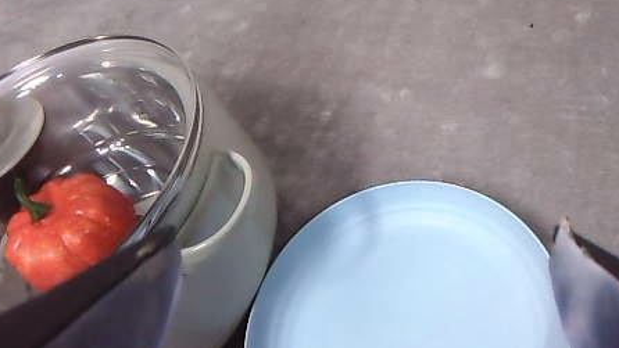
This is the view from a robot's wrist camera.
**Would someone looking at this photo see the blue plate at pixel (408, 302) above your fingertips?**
No.

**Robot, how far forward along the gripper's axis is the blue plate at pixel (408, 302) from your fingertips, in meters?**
0.220 m.

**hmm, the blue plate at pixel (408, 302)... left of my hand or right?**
Right.

